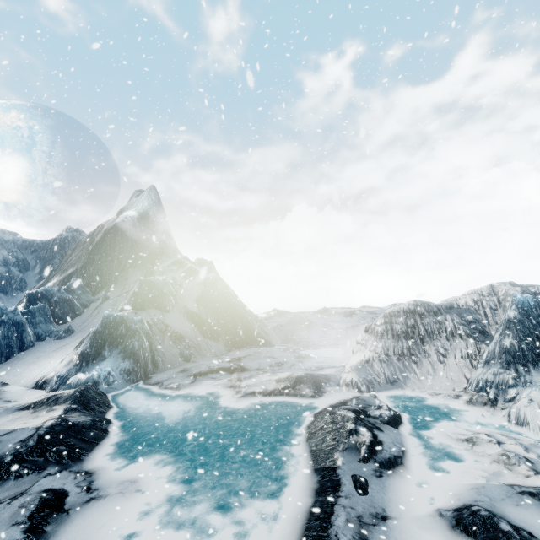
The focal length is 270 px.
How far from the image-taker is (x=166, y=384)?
21.0m

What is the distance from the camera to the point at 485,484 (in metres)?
7.81

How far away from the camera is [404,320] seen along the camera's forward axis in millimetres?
20156

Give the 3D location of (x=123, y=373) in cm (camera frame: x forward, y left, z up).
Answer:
(2250, 1220, -861)

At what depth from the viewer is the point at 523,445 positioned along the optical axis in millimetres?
9352

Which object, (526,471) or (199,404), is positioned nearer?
(526,471)

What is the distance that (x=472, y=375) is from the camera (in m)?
15.7

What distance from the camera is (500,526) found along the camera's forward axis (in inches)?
238

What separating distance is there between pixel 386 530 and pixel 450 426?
700cm

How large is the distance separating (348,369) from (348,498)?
36.8 ft

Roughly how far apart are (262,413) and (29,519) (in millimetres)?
9758

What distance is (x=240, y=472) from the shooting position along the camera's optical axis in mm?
9797

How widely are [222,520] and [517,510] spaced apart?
7.74 m

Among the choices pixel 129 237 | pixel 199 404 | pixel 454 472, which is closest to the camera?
pixel 454 472

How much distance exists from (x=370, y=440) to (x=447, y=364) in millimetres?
10621

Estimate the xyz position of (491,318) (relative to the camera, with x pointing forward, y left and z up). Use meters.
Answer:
(18.91, -15.51, -3.40)

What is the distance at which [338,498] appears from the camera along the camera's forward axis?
24.6 ft

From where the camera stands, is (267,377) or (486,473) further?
(267,377)

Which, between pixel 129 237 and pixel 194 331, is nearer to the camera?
pixel 194 331

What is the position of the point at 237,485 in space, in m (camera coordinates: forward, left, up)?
(9.05, 1.09, -7.23)

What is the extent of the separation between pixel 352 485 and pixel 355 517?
123 cm

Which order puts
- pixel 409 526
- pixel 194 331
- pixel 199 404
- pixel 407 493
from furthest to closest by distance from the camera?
pixel 194 331 > pixel 199 404 > pixel 407 493 > pixel 409 526

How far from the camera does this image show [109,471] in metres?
10.1
